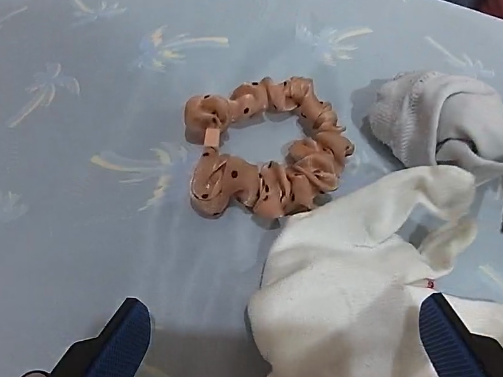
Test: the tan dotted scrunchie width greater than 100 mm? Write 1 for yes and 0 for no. 0
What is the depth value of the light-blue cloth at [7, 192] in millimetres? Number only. 145
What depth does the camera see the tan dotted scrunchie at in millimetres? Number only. 146
